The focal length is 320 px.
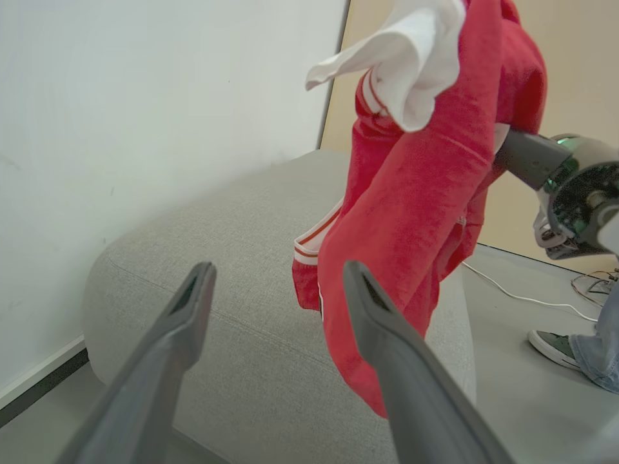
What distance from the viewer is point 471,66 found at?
0.150 meters

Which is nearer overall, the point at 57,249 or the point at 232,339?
the point at 232,339

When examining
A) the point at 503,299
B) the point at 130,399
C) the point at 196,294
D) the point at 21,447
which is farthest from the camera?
the point at 503,299

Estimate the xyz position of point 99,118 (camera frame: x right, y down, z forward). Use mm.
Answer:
(-347, -190, 485)

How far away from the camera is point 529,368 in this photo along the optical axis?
2.853 feet

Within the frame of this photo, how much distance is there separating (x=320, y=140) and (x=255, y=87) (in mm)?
747

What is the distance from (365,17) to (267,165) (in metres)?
0.709

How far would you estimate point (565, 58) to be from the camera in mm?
1193

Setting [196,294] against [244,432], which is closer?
[196,294]

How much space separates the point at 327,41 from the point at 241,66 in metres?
0.643

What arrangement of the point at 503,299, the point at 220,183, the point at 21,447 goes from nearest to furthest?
1. the point at 21,447
2. the point at 220,183
3. the point at 503,299

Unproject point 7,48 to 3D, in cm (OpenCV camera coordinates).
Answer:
(-37.0, -22.9, 33.6)

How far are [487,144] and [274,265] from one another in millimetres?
314

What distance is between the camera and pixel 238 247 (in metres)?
0.452

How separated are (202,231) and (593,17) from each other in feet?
4.867

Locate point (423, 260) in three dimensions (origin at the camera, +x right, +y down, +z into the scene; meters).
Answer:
(0.059, 0.015, 0.172)

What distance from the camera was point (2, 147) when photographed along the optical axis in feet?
1.181

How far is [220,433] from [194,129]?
2.029ft

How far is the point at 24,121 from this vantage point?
1.240 ft

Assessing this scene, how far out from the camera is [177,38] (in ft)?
1.924

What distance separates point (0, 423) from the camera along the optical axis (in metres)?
0.435

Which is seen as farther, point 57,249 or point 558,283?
point 558,283

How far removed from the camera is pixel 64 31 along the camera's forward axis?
1.292 ft
